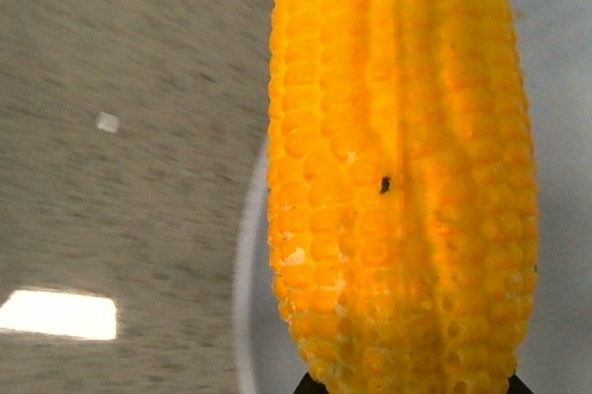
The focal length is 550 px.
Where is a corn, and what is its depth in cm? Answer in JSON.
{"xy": [403, 184], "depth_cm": 7.5}
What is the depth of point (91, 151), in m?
0.181
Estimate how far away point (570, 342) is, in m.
0.141
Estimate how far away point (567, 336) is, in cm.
14.2
